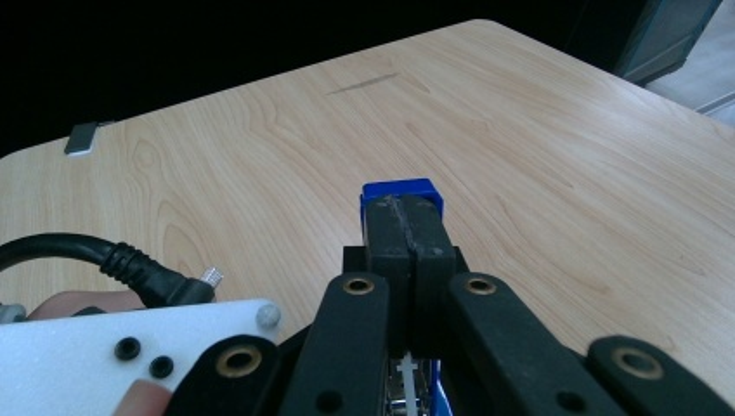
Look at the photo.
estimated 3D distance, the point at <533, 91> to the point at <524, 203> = 17.2 cm
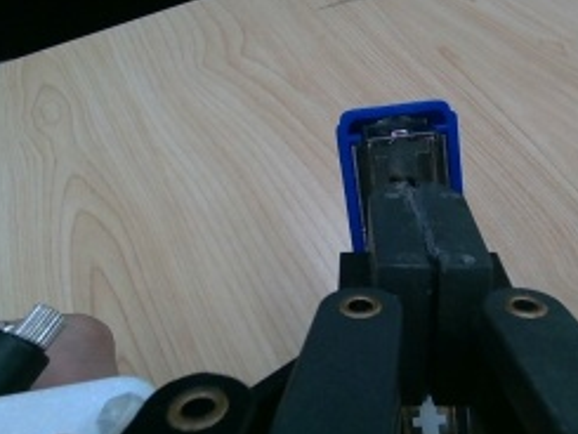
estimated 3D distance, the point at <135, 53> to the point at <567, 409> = 36.2 cm
